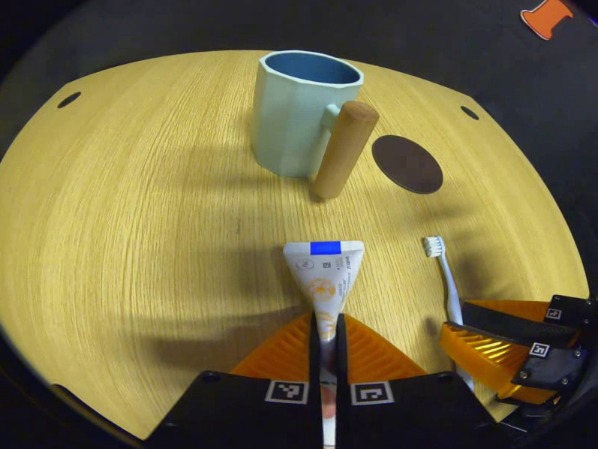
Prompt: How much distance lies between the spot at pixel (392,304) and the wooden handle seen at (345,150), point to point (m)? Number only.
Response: 0.137

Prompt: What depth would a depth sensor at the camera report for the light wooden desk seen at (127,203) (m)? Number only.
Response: 0.174

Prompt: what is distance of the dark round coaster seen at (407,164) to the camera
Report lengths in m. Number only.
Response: 0.248

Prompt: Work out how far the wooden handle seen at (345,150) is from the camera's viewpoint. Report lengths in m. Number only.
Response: 0.139

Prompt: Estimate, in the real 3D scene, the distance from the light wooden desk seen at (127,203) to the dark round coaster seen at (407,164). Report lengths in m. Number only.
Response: 0.297

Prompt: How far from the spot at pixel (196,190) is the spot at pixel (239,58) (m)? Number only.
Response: 0.351

